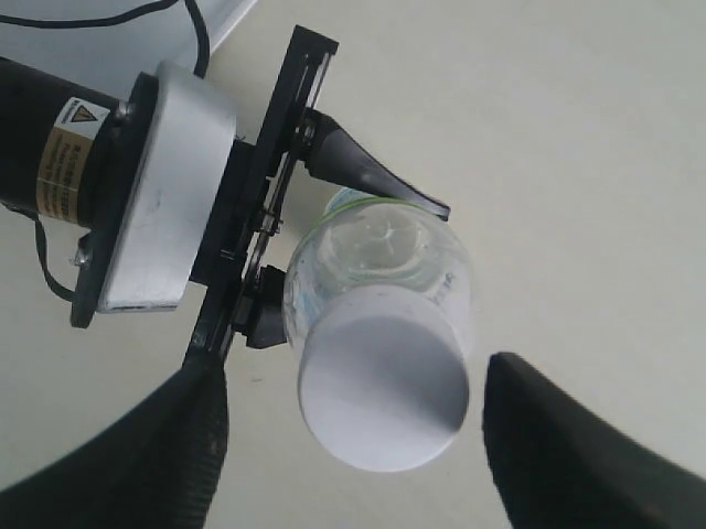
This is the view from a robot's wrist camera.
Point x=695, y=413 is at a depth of 13.6 inches.
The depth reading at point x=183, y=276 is 6.5 inches.
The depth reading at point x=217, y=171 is 6.3 inches.
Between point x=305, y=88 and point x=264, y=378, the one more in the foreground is point x=305, y=88.
